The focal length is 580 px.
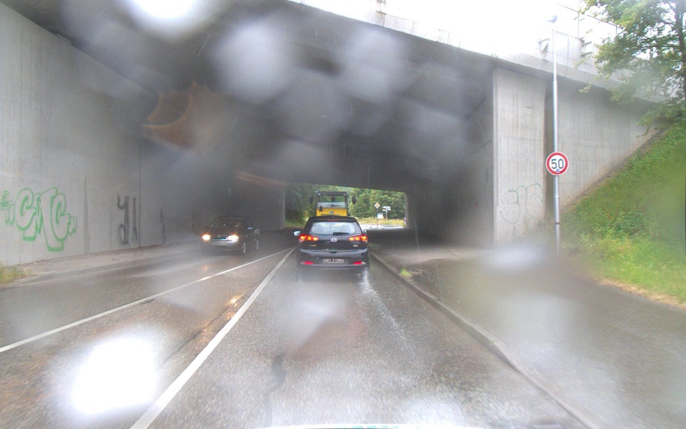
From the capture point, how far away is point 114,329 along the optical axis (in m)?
7.53

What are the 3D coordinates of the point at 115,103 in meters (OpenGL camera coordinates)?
(-8.57, 3.79, -21.27)

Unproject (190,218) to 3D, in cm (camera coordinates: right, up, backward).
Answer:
(-825, -37, -3008)

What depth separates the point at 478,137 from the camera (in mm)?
24678

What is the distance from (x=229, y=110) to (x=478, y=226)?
14.2m

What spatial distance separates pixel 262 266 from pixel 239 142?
84.8ft

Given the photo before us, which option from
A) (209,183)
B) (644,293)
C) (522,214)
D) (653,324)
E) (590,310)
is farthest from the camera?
(209,183)

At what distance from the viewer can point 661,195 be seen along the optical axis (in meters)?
20.7

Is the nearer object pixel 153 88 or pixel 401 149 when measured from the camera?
pixel 153 88

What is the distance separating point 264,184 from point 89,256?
33197 mm

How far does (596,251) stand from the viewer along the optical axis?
1547 centimetres

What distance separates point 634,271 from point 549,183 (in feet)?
38.8

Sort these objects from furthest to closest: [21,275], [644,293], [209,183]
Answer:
[209,183], [21,275], [644,293]

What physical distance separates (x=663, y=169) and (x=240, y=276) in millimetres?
16924

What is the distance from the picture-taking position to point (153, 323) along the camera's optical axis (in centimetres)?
812

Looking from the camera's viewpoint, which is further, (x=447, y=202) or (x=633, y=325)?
(x=447, y=202)

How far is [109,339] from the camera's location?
6.96 m

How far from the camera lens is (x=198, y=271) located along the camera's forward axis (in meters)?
15.2

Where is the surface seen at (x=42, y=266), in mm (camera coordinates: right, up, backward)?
(-7902, -1373, -14883)

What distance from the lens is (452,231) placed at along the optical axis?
107ft

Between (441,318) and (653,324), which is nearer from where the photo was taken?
(653,324)

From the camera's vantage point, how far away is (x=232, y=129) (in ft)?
120

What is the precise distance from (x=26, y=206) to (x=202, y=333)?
35.9ft
